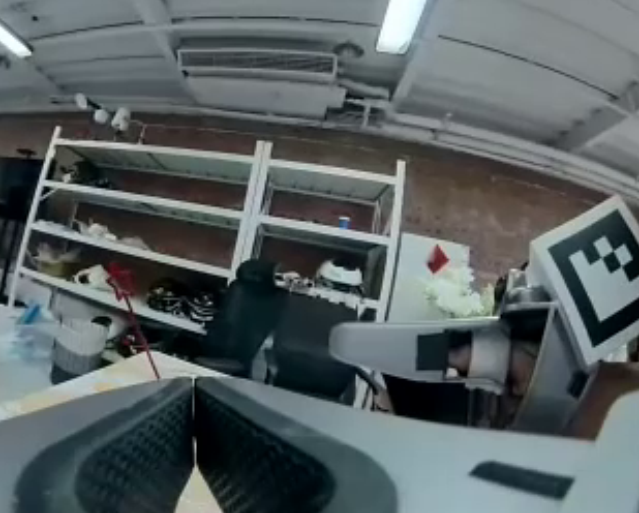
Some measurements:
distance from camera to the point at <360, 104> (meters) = 2.57
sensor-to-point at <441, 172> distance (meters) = 3.02
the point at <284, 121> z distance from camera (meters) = 2.79
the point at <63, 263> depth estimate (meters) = 1.99
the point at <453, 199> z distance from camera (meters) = 3.00
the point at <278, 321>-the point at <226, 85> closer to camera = point at <278, 321>
